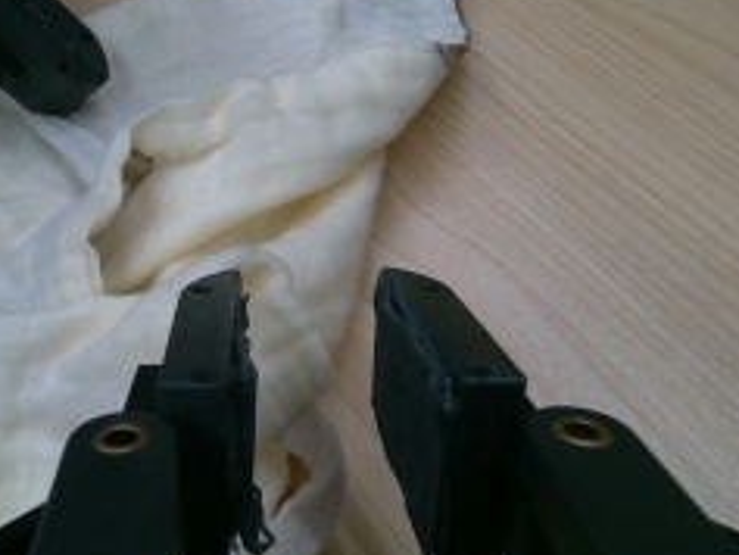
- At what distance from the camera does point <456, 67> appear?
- It's about 18.6 cm away.
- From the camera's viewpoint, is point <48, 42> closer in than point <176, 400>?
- Nope
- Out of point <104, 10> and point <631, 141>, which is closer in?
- Point <631, 141> is closer.
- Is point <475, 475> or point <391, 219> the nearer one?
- Point <475, 475> is closest.
